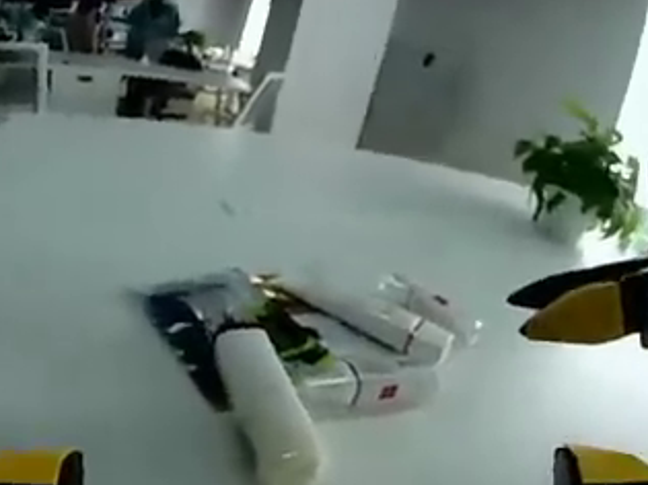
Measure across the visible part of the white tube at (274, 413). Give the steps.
Physical size ~ 4.4 cm
Edge pixels: (238, 427), (304, 402)
Size in the image = sqrt((304 - 238)**2 + (427 - 402)**2) = 71 px
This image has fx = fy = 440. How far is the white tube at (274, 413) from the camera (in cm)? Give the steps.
Depth = focal length * physical size / size in the image = 440 * 4.4 / 71 = 27.3 cm
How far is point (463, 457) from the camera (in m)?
0.296
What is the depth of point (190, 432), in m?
0.260
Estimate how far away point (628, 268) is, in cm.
22.2
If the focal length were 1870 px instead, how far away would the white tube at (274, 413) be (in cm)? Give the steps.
Depth = focal length * physical size / size in the image = 1870 * 4.4 / 71 = 115.9 cm
